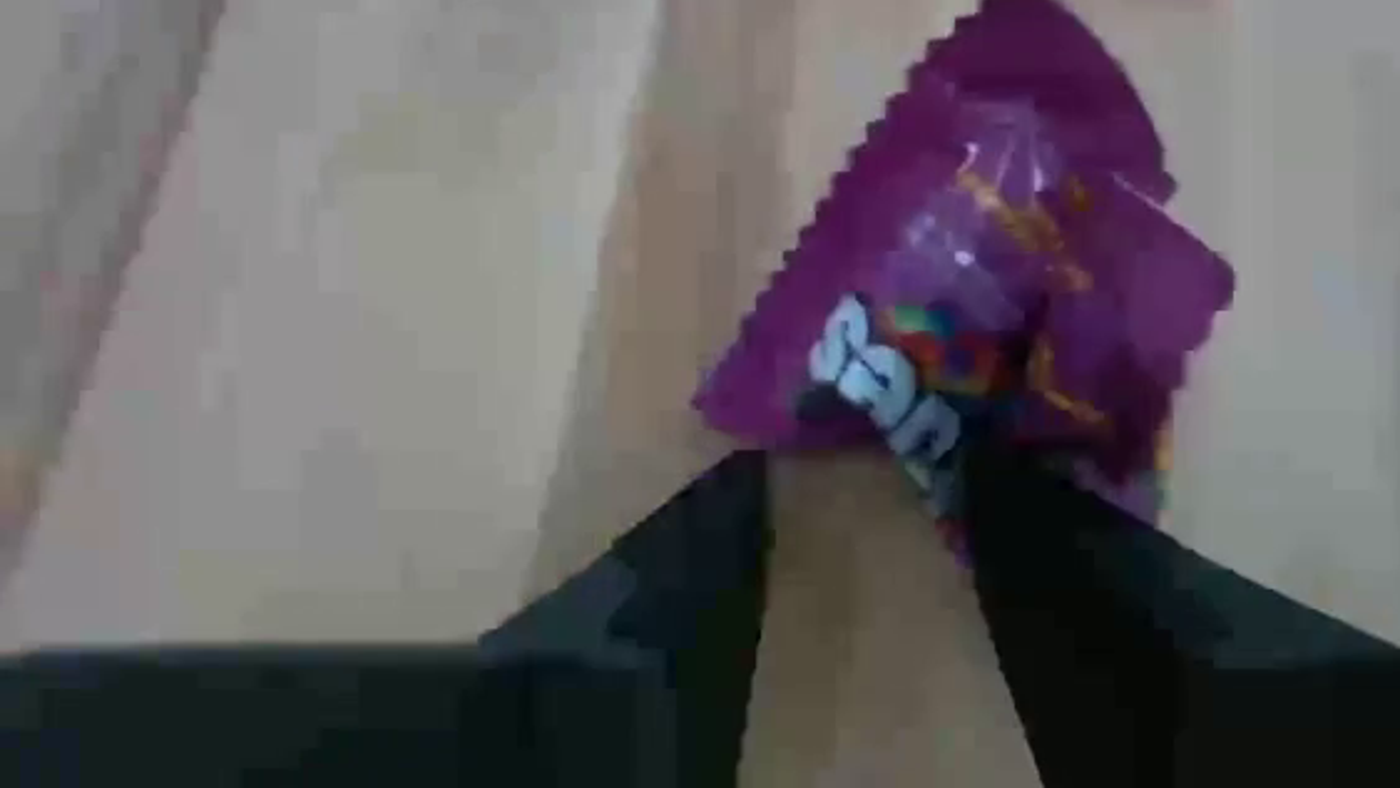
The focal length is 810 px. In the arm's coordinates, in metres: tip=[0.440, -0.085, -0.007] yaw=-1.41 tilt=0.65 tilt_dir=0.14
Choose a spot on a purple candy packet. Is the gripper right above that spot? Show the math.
Purple candy packet: at (998, 302)
Where the gripper would land: (877, 488)
Gap right in the picture ≈ 0.012 m
Gap up in the picture ≈ 0.017 m
Picture right, in the arm's axes = (cos(yaw), sin(yaw)) = (cos(-1.41), sin(-1.41)) = (0.160, -0.987)
Picture up, in the arm's axes = (-sin(yaw), cos(yaw)) = (0.987, 0.160)
Move = gap right · picture right + gap up · picture up = 0.012 · (0.160, -0.987) + 0.017 · (0.987, 0.160) = (0.019, -0.009) m
New position = tip + move = (0.440, -0.085) + (0.019, -0.009) = (0.459, -0.094) m
Distance to move = √(0.019² + (-0.009)²) = 0.021 m
Lined up (within 0.02 m)? 0.021 ≥ 0.02, so no
